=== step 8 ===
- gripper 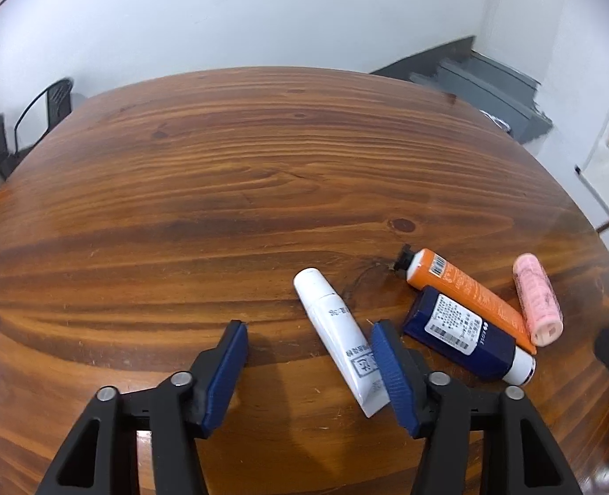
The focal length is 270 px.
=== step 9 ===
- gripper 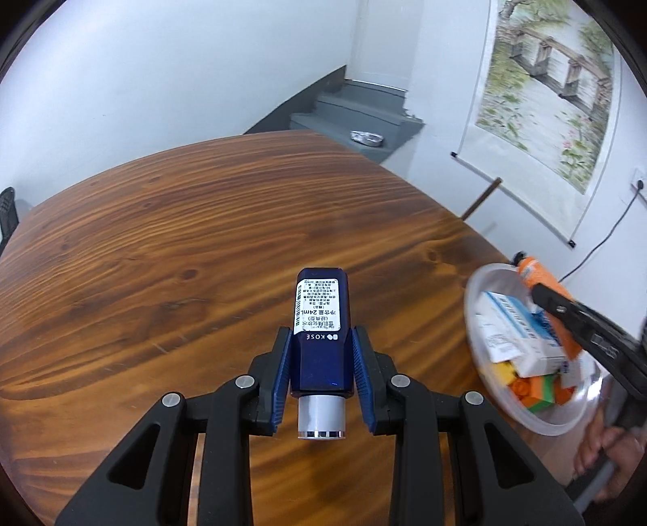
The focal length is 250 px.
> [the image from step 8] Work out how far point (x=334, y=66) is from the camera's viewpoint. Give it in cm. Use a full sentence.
The depth of point (x=334, y=66) is 144.5 cm.
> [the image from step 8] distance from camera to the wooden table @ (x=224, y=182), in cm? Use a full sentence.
Measured from the camera, the wooden table @ (x=224, y=182) is 20.9 cm away.
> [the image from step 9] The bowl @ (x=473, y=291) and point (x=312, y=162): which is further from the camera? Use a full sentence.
For the bowl @ (x=473, y=291) versus point (x=312, y=162), the deeper object is point (x=312, y=162).
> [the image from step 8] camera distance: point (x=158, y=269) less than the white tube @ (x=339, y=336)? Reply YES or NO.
NO
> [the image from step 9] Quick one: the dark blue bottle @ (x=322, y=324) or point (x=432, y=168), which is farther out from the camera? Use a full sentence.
Between the dark blue bottle @ (x=322, y=324) and point (x=432, y=168), the one that lies farther from the camera is point (x=432, y=168).
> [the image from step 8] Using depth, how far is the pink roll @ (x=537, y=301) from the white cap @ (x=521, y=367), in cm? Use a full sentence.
distance from the pink roll @ (x=537, y=301) to the white cap @ (x=521, y=367) is roughly 4.4 cm
